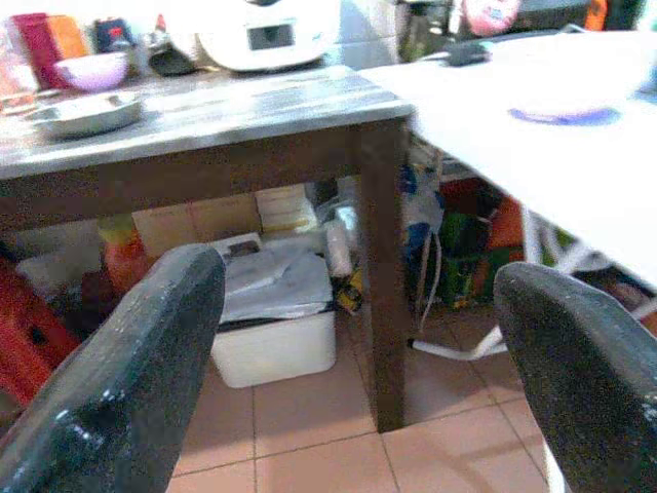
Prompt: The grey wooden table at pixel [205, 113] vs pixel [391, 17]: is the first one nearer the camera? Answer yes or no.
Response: yes

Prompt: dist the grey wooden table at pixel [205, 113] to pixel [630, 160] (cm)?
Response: 50 centimeters

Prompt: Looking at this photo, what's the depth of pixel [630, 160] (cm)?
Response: 30 centimeters

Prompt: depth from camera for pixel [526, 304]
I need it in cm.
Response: 9 centimeters

